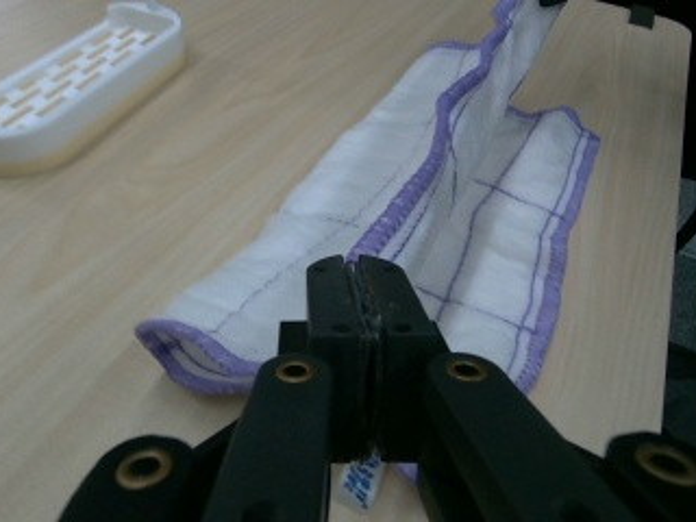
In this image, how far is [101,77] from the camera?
0.819ft

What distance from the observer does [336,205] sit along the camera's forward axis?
0.235m

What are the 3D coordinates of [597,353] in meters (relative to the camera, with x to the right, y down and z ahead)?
(0.104, 0.039, 0.206)

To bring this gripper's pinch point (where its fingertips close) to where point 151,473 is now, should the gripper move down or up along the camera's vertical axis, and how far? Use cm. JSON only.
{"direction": "down", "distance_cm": 1.9}

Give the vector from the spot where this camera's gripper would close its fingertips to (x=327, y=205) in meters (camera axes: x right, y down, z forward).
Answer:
(-0.012, -0.034, 0.121)

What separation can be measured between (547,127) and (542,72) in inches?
3.28

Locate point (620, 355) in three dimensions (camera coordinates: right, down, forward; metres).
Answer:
(0.114, 0.040, 0.206)

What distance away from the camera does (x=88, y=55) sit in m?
0.286

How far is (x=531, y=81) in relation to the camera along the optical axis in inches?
13.93

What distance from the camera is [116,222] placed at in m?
0.216

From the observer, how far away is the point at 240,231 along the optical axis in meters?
0.222

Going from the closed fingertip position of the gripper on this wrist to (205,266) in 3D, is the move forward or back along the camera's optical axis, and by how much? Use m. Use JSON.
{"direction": "forward", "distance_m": 0.093}

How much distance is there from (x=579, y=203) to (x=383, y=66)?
0.550ft

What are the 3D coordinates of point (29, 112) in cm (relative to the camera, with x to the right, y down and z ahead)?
(-17.5, -8.2, 24.4)

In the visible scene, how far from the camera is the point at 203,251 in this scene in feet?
0.695

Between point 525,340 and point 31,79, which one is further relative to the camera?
point 31,79

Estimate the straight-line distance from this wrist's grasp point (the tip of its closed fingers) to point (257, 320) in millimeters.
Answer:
82

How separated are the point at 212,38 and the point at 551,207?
26.4cm

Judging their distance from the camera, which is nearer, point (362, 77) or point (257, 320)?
point (257, 320)

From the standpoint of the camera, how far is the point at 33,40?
313mm

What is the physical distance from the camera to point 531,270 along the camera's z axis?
23.1 centimetres

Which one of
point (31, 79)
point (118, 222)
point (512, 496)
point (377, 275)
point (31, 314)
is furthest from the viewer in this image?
point (31, 79)

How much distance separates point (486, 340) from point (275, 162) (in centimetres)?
14.3

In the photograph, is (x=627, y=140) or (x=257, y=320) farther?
(x=627, y=140)

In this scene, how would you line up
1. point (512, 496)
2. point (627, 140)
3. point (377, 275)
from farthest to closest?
point (627, 140)
point (377, 275)
point (512, 496)

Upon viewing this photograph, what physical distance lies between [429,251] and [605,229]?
104 millimetres

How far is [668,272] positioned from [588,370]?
83 mm
